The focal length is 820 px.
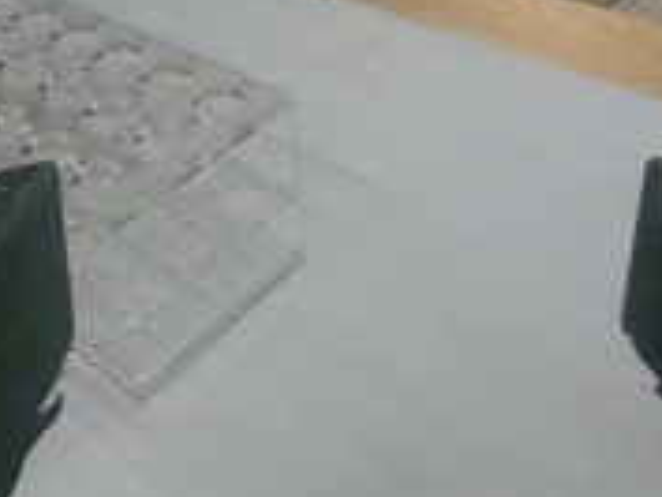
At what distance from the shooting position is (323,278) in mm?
290

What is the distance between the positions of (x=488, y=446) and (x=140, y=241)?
0.12 meters

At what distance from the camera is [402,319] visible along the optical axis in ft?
0.91

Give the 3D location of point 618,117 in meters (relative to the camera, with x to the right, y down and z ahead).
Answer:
(0.123, -0.056, 0.353)

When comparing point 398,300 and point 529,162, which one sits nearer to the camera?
point 398,300

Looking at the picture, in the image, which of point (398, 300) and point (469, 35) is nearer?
point (398, 300)

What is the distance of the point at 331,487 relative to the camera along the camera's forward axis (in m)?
0.23

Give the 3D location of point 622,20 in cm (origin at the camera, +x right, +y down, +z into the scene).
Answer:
(16.0, -12.6, 45.1)

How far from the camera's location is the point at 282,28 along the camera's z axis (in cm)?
41.6

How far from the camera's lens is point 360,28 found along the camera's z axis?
1.358ft

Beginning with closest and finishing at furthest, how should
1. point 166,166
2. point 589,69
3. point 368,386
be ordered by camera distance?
point 166,166 < point 368,386 < point 589,69

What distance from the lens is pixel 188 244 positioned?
0.890ft

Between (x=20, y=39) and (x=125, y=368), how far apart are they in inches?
4.84

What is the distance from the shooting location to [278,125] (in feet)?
1.16

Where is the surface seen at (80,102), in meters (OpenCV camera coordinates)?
(-0.079, -0.046, 0.252)

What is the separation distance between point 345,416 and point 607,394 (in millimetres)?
80

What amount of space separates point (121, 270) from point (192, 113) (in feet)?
0.18

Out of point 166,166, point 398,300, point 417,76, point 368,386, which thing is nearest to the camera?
point 166,166

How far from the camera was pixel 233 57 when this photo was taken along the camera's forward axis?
1.299 ft

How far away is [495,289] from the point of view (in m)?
0.28

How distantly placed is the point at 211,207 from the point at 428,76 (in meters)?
0.13

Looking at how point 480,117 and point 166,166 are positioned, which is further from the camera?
point 480,117

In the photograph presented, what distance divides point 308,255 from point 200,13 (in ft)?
0.64
